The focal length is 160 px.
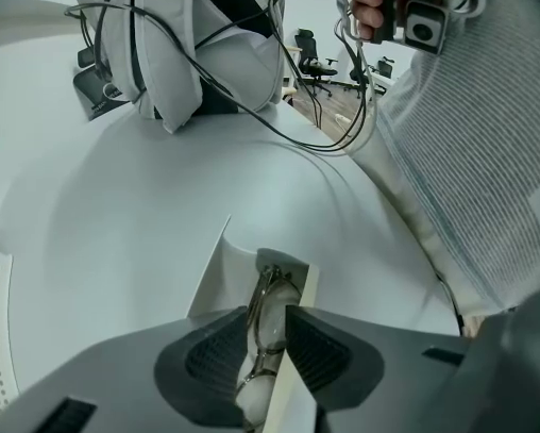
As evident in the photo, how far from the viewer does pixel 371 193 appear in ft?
0.702

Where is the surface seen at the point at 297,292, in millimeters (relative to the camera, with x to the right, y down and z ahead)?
(25, 68, 135)

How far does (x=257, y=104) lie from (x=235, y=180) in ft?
0.597

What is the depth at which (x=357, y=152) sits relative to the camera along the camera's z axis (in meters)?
0.247

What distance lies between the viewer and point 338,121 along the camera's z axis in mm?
1732

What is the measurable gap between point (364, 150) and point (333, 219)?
15.2 cm

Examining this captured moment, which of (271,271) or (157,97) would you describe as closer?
(271,271)

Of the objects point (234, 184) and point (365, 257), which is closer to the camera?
point (365, 257)

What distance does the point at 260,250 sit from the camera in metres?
0.151

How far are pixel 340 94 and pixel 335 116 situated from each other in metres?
1.124

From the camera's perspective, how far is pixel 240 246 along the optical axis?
15.6 cm

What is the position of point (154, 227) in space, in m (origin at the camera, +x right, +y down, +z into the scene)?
(-0.128, 0.011, 0.154)

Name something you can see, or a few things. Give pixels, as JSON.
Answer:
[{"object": "glasses case", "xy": [226, 276]}]

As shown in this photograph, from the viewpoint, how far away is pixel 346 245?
169 millimetres

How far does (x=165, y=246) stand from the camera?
0.146 metres

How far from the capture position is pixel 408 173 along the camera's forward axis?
18.2 centimetres

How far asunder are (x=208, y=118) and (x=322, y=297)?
0.335 metres

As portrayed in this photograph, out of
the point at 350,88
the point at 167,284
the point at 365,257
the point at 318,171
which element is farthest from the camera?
the point at 350,88
